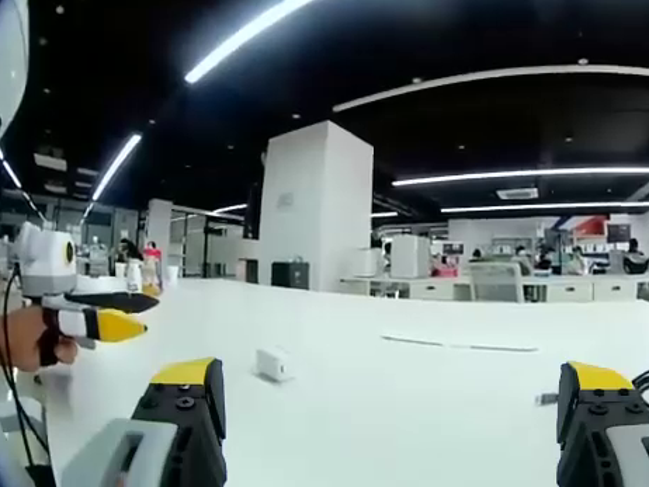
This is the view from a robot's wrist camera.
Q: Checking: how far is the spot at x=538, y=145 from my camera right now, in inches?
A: Approx. 130.0 inches.
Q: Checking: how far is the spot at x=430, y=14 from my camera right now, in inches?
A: Approx. 67.7 inches.
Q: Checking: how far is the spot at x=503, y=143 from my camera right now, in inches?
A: Approx. 138.9 inches.
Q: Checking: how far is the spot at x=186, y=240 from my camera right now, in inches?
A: Approx. 241.4 inches.
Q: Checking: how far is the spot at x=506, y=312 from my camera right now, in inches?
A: Approx. 30.7 inches.
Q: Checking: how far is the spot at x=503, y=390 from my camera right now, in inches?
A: Approx. 10.6 inches.
